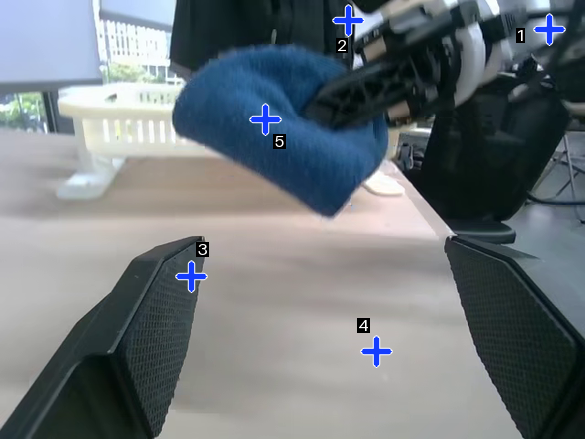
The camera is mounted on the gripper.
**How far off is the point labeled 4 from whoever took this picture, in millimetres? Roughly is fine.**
Around 182 millimetres.

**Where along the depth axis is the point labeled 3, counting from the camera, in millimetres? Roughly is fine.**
I'd say 90 millimetres.

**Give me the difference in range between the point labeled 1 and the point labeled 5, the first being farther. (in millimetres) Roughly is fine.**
It's 80 millimetres deeper.

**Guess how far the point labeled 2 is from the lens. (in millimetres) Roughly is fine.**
Somewhere near 856 millimetres.

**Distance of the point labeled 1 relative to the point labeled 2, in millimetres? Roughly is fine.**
Approximately 727 millimetres.

